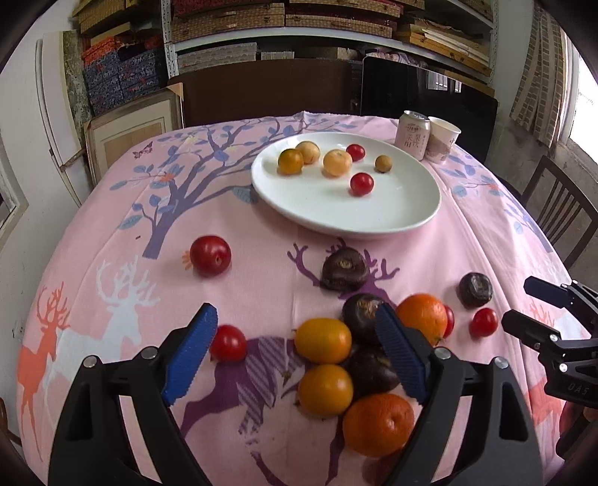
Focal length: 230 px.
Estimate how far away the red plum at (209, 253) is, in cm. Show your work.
Physical size ~ 3.8 cm
Edges: (202, 236), (218, 275)
Size in pixels = sqrt((218 - 202)**2 + (275 - 236)**2) = 42 px
Distance from the camera = focal length * physical size / size in pixels = 230 * 3.8 / 42 = 20.8 cm
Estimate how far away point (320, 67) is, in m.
0.832
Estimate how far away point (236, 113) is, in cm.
94.8
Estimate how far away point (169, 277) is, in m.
0.206
